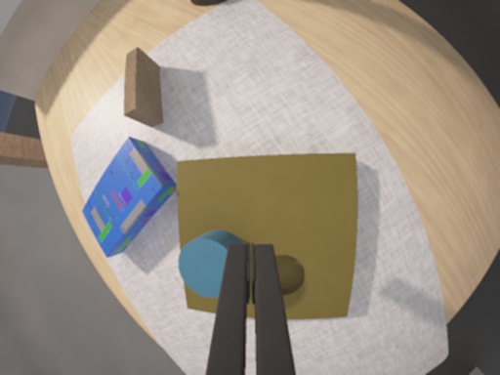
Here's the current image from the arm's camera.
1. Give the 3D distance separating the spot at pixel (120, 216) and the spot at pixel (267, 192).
About 15.4 cm.
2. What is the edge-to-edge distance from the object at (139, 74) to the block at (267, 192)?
About 5.8 cm.
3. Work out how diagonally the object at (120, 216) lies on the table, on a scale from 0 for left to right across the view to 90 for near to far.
About 43 deg.
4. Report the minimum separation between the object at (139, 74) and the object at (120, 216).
About 1.8 cm.
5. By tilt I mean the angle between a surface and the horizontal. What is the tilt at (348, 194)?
About 0 deg.
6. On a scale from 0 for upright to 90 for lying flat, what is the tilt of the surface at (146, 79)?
About 0 deg.
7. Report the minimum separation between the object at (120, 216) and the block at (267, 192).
About 0.9 cm.
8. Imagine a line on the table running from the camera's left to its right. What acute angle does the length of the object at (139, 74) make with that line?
About 77 deg.
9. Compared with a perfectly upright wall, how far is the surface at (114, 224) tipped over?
About 90 deg.
